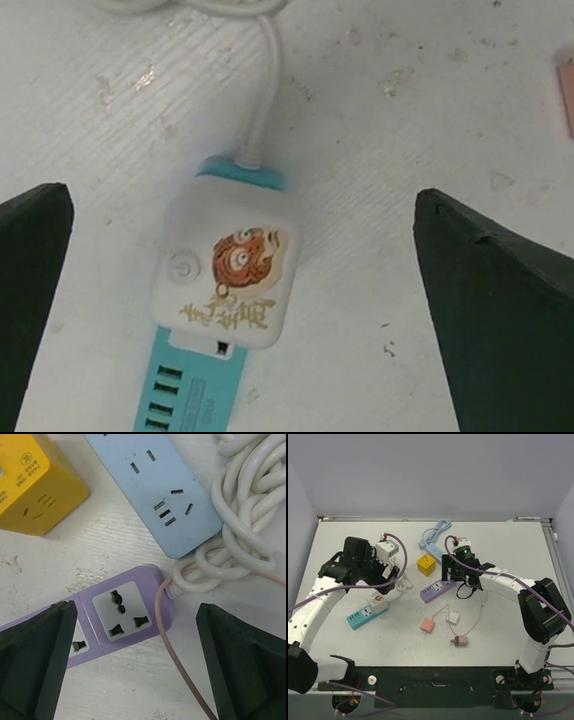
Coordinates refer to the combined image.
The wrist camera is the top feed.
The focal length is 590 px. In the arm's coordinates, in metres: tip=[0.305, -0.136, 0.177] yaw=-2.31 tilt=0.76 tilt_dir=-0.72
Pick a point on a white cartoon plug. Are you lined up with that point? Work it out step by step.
White cartoon plug: pixel (225, 274)
Where the gripper would land, going straight down: (258, 126)
Error right in the image ≈ -0.011 m
Error up in the image ≈ -0.050 m
Image right, in the arm's axes = (cos(yaw), sin(yaw)) = (cos(-2.31), sin(-2.31)) = (-0.674, -0.739)
Image up, in the arm's axes = (-sin(yaw), cos(yaw)) = (0.739, -0.674)
Move = error right × image right + error up × image up = -0.011 × (-0.674, -0.739) + (-0.050) × (0.739, -0.674) = (-0.030, 0.042) m
Target = tip + move = (0.305, -0.136) + (-0.030, 0.042) = (0.275, -0.094) m
Distance to move = √((-0.030)² + 0.042²) = 0.052 m
Lined up (within 0.02 m)? 0.052 ≥ 0.02, so no
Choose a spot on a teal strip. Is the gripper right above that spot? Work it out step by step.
Teal strip: pixel (184, 406)
Where the gripper would land, going straight down: (258, 126)
Error right in the image ≈ -0.038 m
Error up in the image ≈ -0.147 m
Image right, in the arm's axes = (cos(yaw), sin(yaw)) = (cos(-2.31), sin(-2.31)) = (-0.674, -0.739)
Image up, in the arm's axes = (-sin(yaw), cos(yaw)) = (0.739, -0.674)
Move = error right × image right + error up × image up = -0.038 × (-0.674, -0.739) + (-0.147) × (0.739, -0.674) = (-0.083, 0.127) m
Target = tip + move = (0.305, -0.136) + (-0.083, 0.127) = (0.222, -0.009) m
Distance to move = √((-0.083)² + 0.127²) = 0.152 m
Lined up (within 0.02 m)? 0.152 ≥ 0.02, so no
